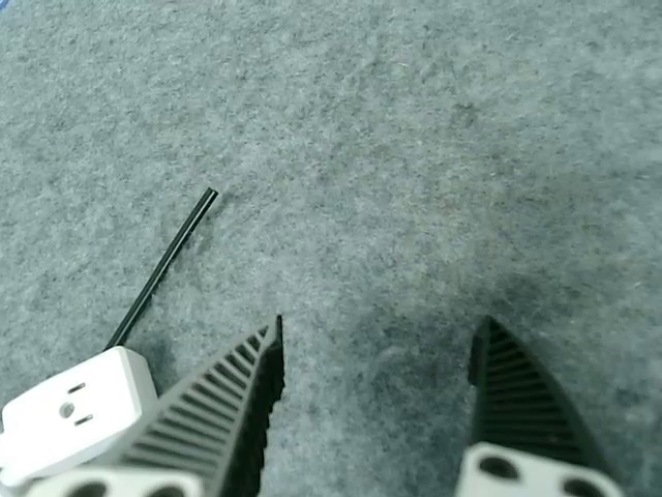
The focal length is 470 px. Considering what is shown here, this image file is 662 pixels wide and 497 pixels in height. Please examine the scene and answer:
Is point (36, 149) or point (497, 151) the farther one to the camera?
point (36, 149)

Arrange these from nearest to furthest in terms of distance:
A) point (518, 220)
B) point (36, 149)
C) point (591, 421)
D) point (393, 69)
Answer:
point (591, 421), point (518, 220), point (393, 69), point (36, 149)

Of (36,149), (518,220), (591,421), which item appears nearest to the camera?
(591,421)

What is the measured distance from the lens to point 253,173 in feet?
0.622

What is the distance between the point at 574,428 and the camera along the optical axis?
8.3cm

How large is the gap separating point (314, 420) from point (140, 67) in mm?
186

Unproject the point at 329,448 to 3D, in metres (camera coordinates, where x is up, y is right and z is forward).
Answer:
(-0.063, 0.000, 0.150)

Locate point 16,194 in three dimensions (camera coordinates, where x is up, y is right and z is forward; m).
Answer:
(0.027, -0.151, 0.225)

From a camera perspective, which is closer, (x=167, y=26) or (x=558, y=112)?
(x=558, y=112)

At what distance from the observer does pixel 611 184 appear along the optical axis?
149mm

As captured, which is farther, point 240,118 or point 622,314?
point 240,118

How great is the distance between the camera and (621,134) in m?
0.154

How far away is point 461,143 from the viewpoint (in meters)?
0.168

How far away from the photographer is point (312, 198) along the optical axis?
0.178 m

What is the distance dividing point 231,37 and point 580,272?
17.9cm

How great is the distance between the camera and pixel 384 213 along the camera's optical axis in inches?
6.63

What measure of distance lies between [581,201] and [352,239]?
7.6 cm

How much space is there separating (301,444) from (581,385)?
8.7 centimetres

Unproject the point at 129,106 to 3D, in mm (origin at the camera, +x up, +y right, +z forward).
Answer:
(69, -95, 222)

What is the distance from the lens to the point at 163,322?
0.589 feet

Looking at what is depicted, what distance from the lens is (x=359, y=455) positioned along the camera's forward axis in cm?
14.7

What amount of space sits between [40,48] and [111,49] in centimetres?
5.1

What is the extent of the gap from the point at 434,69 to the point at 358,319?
0.329ft
